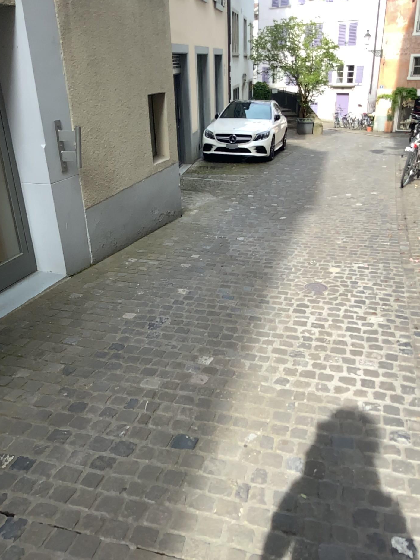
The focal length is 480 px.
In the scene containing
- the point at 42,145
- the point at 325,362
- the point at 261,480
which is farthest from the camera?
the point at 42,145

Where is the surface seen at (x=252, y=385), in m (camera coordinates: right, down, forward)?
(0.24, 0.59, 2.67)

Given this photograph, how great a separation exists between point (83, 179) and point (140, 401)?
235 centimetres

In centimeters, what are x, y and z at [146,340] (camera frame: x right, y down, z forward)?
(-42, 40, 316)

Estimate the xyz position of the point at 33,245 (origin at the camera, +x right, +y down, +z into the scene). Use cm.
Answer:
(-147, -29, 399)

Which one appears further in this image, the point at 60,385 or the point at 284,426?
the point at 60,385

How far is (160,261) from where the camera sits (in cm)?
453

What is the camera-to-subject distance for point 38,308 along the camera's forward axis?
11.8 feet

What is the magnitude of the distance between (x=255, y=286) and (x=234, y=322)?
2.20 feet

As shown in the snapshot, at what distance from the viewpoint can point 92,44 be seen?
13.2ft

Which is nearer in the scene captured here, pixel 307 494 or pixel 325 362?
pixel 307 494

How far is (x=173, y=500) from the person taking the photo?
1.92 metres

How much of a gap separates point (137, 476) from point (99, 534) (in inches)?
12.0

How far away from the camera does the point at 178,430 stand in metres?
2.31

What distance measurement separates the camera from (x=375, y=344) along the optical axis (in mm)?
3066

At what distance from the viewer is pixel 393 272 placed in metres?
4.22

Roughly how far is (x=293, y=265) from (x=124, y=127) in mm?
2156

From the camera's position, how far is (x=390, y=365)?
9.33ft

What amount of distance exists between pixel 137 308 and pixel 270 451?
173 cm

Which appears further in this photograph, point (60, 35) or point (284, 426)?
point (60, 35)

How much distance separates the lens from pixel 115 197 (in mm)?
4729

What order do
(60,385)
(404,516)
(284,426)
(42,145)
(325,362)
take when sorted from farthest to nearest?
(42,145) > (325,362) > (60,385) > (284,426) > (404,516)

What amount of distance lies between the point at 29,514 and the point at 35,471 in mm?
226
